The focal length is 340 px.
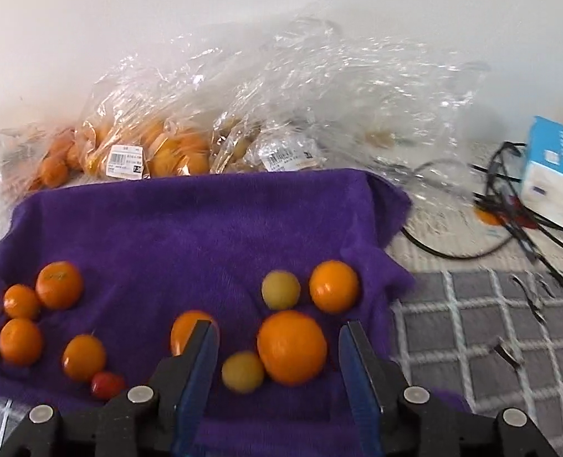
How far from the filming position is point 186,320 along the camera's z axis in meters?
0.200

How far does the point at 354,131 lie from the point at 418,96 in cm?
7.4

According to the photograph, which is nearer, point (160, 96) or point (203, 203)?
point (203, 203)

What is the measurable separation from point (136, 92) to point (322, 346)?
325mm

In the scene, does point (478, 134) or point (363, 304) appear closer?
point (363, 304)

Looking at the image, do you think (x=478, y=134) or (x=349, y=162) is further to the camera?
(x=478, y=134)

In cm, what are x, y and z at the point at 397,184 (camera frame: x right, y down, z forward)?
(11.0, -4.3, 31.3)

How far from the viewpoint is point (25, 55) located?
34.3cm

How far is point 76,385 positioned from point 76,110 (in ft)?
1.263

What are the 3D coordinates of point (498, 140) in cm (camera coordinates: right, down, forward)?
(29.8, -12.4, 39.0)

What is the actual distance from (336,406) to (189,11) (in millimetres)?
403

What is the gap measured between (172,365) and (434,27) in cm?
40.3

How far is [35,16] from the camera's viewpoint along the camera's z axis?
30.5 cm

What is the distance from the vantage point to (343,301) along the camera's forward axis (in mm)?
215

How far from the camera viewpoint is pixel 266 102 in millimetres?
332

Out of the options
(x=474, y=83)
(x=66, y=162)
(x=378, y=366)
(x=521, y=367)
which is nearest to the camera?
(x=378, y=366)

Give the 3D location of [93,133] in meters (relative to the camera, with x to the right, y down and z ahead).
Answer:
(-0.223, -0.117, 0.354)

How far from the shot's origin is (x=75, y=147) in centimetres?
37.4

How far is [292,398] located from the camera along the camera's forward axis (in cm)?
18.7

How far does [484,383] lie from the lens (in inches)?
7.08

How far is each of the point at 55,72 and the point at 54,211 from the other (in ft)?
0.767

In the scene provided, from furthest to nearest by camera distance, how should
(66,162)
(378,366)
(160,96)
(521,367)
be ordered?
(66,162)
(160,96)
(521,367)
(378,366)

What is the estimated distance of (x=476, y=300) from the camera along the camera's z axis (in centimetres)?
22.3
